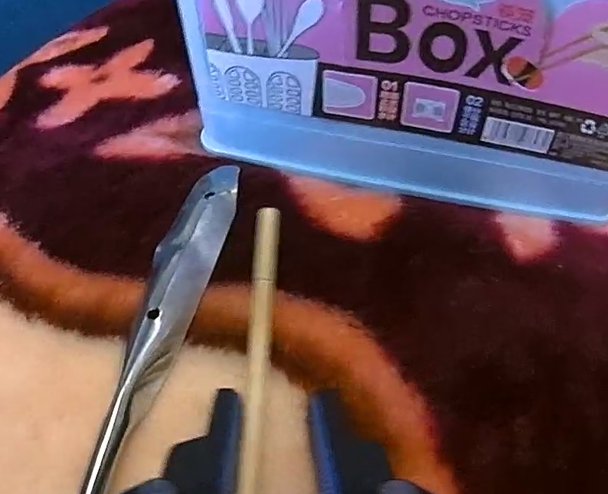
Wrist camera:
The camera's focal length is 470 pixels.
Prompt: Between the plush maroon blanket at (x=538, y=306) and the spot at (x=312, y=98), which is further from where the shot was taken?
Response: The spot at (x=312, y=98)

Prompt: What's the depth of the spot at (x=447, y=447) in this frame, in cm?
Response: 11.2 cm

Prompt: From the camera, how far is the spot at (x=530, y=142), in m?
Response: 0.154 m

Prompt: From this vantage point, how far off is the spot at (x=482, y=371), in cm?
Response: 12.5 cm

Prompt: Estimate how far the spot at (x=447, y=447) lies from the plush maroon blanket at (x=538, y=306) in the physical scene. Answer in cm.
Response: 5.9 cm

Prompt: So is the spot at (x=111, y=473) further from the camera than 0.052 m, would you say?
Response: Yes

